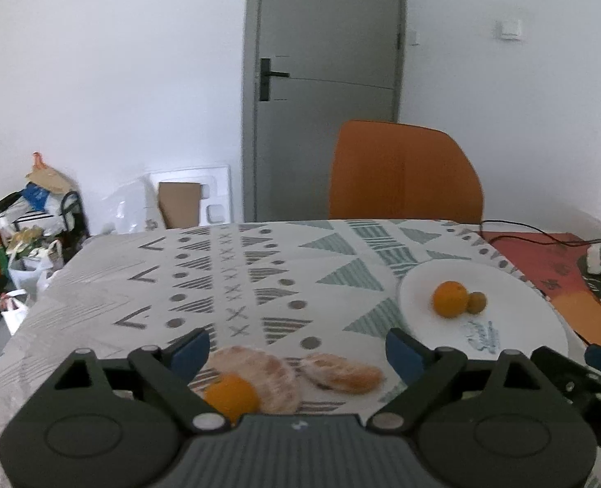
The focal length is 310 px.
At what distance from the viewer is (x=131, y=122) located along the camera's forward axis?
54.92 inches

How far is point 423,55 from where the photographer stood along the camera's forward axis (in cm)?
131.2

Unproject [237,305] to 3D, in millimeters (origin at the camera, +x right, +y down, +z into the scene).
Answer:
(-66, 64, 312)

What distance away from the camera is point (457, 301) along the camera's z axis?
0.296 m

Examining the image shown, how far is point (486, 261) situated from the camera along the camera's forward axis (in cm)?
42.7

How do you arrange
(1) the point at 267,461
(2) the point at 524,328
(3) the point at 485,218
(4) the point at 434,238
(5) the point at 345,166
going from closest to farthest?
(1) the point at 267,461
(2) the point at 524,328
(4) the point at 434,238
(5) the point at 345,166
(3) the point at 485,218

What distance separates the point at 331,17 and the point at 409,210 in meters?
1.263

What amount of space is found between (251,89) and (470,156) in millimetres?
1120

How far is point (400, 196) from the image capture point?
2.655 ft

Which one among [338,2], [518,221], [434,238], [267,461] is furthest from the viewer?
[338,2]

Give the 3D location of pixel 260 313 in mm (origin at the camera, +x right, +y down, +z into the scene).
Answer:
(-41, 71, 305)

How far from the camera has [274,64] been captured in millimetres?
1412

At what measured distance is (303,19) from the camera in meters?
1.315

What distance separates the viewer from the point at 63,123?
1.270 meters

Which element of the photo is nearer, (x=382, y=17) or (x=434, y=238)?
(x=434, y=238)

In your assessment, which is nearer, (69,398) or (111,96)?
(69,398)

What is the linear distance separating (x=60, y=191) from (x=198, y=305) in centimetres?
162.6

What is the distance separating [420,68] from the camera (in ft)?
4.460

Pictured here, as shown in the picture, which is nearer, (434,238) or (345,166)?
(434,238)

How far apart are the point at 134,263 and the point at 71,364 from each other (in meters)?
0.357

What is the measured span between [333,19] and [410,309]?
1.678m

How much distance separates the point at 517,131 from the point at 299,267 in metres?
1.009

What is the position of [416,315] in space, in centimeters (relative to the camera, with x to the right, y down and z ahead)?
(11.6, 7.1, 28.3)
